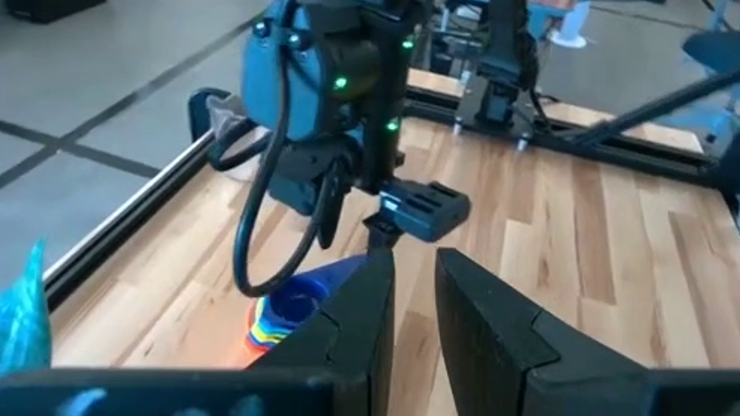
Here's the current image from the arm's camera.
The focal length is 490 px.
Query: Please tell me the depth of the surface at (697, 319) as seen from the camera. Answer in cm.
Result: 53.6 cm
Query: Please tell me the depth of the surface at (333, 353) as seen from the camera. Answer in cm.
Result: 6.2 cm
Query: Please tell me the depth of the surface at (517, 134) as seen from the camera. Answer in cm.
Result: 77.2 cm
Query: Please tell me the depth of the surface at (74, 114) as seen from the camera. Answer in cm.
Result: 228.1 cm
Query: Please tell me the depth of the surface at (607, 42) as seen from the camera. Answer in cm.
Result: 340.6 cm
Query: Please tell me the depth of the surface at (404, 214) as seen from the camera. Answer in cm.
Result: 33.6 cm
